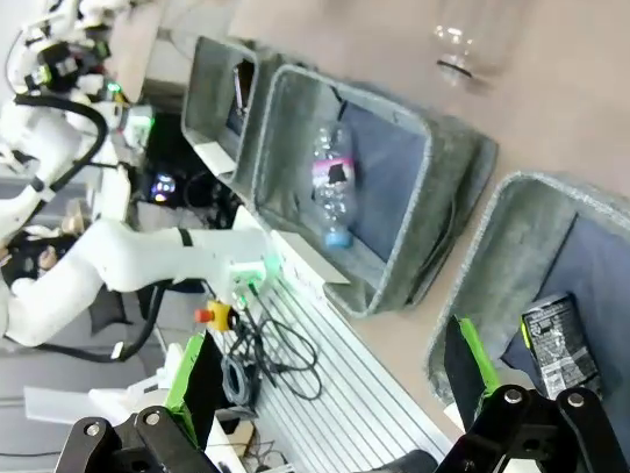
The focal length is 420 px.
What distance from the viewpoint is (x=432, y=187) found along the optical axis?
374mm

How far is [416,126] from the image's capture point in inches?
18.27

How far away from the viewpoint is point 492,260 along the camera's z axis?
0.34 m

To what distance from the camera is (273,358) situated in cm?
94.9

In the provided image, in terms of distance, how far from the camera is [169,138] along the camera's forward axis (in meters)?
1.89

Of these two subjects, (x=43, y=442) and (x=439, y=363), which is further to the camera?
(x=43, y=442)

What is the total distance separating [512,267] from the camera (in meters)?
0.35

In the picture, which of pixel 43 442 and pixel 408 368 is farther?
pixel 43 442

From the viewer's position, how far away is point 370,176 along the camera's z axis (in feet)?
1.74

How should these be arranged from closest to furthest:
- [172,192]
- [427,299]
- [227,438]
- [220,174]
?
1. [427,299]
2. [220,174]
3. [227,438]
4. [172,192]

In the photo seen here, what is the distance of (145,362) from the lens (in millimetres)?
3245

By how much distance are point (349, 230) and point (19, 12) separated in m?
4.25

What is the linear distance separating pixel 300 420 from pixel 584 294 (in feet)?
2.28

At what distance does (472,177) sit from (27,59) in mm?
724

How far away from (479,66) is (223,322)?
0.88 m

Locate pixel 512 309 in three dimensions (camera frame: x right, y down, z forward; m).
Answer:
(0.187, 0.070, 0.368)

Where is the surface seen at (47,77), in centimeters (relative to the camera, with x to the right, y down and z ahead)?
(-45.0, -26.7, 57.5)
